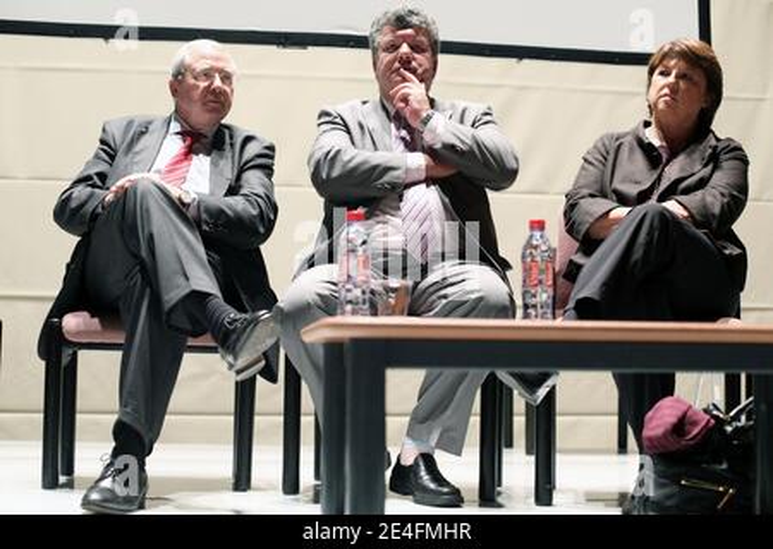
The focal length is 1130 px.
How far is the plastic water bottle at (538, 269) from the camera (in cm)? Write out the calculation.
Opposite edges: (538, 219), (538, 319)
True size ≈ 21.0 cm
Size in the image = 319 - 219 = 100 px
Distance from the camera = focal length · true size / size in the image = 1130 · 21.0 / 100 = 237.3 cm
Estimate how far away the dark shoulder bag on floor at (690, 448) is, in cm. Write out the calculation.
Opposite edges: (641, 456), (754, 456)
True size ≈ 21.8 cm
Size in the image = 754 - 641 = 113 px
Distance from the camera = focal length · true size / size in the image = 1130 · 21.8 / 113 = 218.0 cm
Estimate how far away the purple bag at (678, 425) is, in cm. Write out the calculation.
Opposite edges: (643, 424), (714, 424)
True size ≈ 13.8 cm
Size in the image = 714 - 643 = 71 px
Distance from the camera = focal length · true size / size in the image = 1130 · 13.8 / 71 = 219.6 cm
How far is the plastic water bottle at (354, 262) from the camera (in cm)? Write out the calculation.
Opposite edges: (354, 209), (354, 316)
True size ≈ 19.7 cm
Size in the image = 316 - 209 = 107 px
Distance from the camera = focal length · true size / size in the image = 1130 · 19.7 / 107 = 208.0 cm
